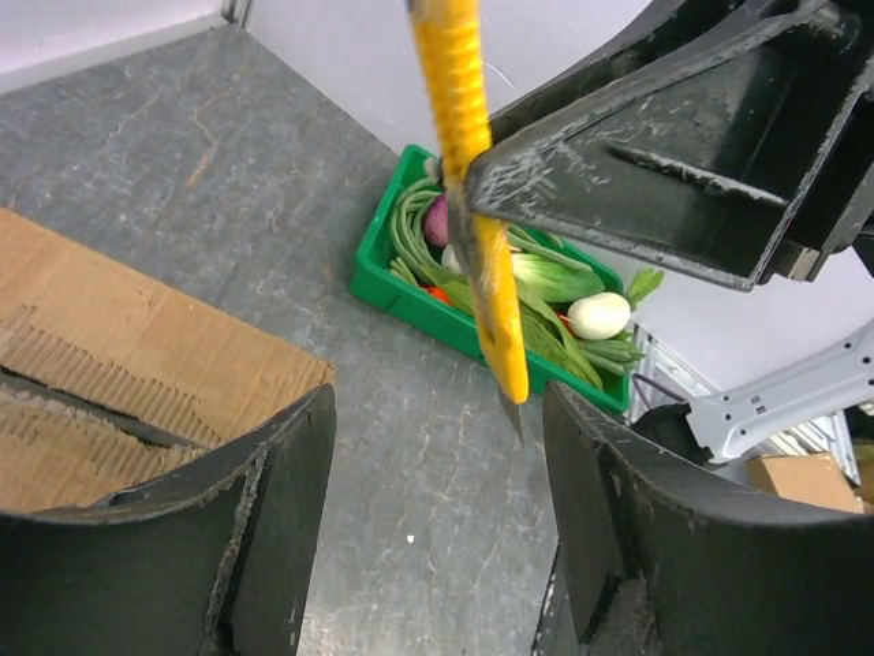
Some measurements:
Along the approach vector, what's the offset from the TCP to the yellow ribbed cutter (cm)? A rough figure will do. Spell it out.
three centimetres

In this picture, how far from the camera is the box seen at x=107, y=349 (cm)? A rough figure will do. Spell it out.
twenty-six centimetres

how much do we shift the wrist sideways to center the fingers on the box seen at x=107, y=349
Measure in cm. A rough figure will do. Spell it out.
left: sixteen centimetres

